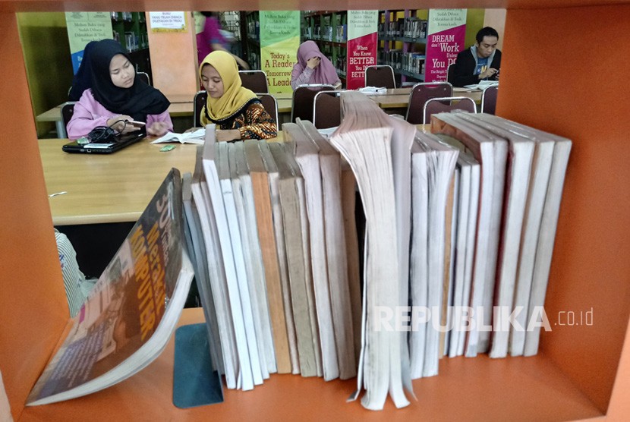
> How much distance separates the camera from the beige book at 335,253?
[A] 70.6 cm
[B] 19.6 cm
[C] 46.1 cm
[D] 30.1 cm
A
> How long would the beige book at 335,253 be if I held it up to a ruler?
[A] 7.9 cm
[B] 14.3 cm
[C] 26.0 cm
[D] 47.3 cm
C
